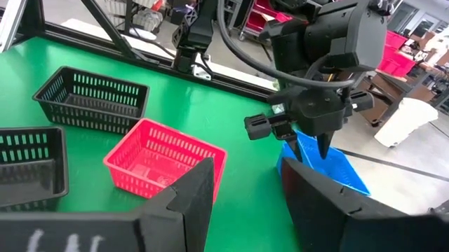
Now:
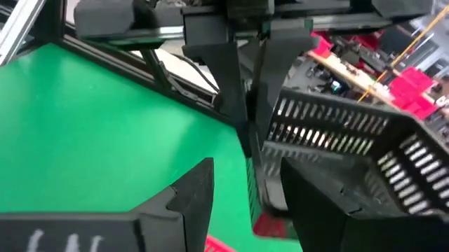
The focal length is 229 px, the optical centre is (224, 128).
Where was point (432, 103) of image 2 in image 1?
[411, 59]
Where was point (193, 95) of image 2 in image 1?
[155, 61]
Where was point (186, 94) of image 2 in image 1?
[149, 60]
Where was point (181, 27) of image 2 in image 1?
out of view
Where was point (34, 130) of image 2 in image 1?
[33, 85]
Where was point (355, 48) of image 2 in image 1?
hidden
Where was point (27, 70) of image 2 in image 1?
[23, 53]
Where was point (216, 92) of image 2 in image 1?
[174, 58]
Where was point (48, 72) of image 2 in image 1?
[38, 54]
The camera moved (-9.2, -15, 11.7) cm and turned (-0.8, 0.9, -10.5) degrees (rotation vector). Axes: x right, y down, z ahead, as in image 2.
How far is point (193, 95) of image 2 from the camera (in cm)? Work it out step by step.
Match in image 1: (155, 61)
Lens distortion: small
Corrected for the turn = (155, 61) rotated by (0.8, -0.9, 10.5) degrees = (165, 45)
Parallax in y = 45 − 95 = -50 px
Pixels from centre = 45 − 128 = -83 px
Depth = (focal length × move down − pixels from centre × move ahead) / parallax = (229 × (-15) − (-83) × 11.7) / (-50) = (-3435 − (-971.1)) / (-50) = -2463.9 / (-50) = 49.3 cm
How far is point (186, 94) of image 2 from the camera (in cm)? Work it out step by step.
Match in image 1: (149, 60)
Lens distortion: small
Corrected for the turn = (149, 60) rotated by (0.8, -0.9, 10.5) degrees = (159, 43)
Parallax in y = 43 − 94 = -51 px
Pixels from centre = 43 − 128 = -85 px
Depth = (focal length × move down − pixels from centre × move ahead) / parallax = (229 × (-15) − (-85) × 11.7) / (-51) = (-3435 − (-994.5)) / (-51) = -2440.5 / (-51) = 47.9 cm
